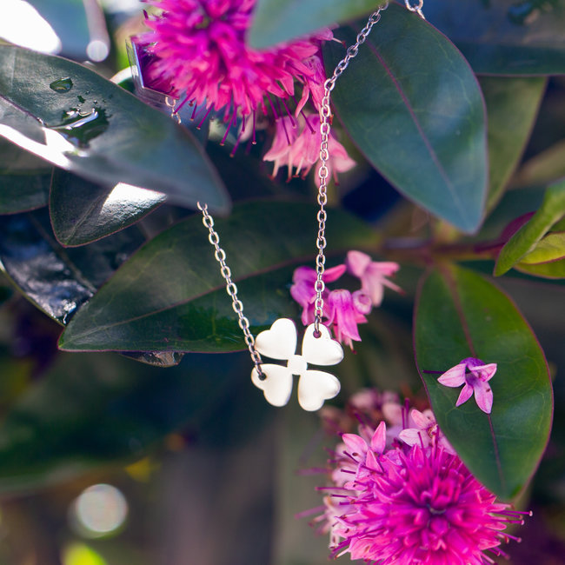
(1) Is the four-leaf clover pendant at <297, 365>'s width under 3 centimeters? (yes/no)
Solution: Yes
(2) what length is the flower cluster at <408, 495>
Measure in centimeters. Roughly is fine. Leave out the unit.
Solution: 3
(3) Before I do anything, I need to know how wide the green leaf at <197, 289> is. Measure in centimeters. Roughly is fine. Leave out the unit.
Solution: 2
